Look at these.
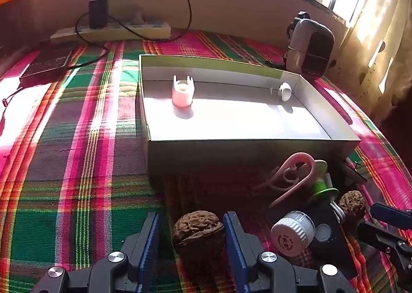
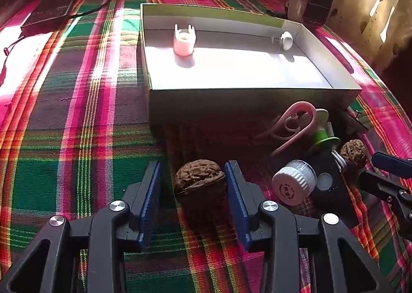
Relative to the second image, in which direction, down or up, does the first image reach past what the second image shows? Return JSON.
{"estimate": "up"}

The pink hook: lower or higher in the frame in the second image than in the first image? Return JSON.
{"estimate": "higher"}

